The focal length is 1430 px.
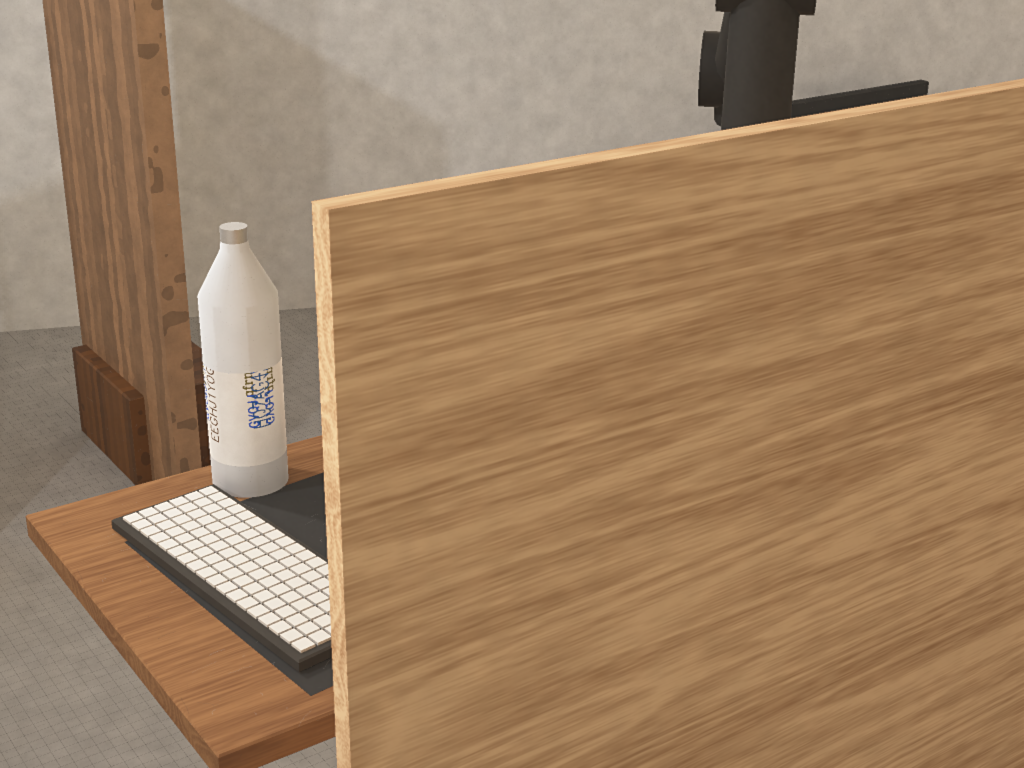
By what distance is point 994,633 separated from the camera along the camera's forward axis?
139.5 cm

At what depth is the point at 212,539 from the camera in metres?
1.522

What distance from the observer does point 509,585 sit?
984 mm

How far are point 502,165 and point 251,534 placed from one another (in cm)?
317.6

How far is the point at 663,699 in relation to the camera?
1.127 metres

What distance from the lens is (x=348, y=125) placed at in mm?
4402

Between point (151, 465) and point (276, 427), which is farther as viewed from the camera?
point (151, 465)

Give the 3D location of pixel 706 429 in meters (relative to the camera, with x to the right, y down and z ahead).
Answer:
(0.142, 0.033, 1.048)

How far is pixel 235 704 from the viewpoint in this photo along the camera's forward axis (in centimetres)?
128.7

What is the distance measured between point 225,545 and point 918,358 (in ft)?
2.445

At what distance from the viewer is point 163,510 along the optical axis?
157.9 centimetres

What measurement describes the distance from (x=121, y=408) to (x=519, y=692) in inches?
101.42

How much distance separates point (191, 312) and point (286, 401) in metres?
0.745

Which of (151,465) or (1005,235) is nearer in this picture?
(1005,235)

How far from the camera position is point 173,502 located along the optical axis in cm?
159.6

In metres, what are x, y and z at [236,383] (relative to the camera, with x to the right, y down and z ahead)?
(-0.305, -0.001, 1.586)

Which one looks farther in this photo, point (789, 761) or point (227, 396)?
point (227, 396)

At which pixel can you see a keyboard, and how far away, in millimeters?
(241, 569), 1468 millimeters
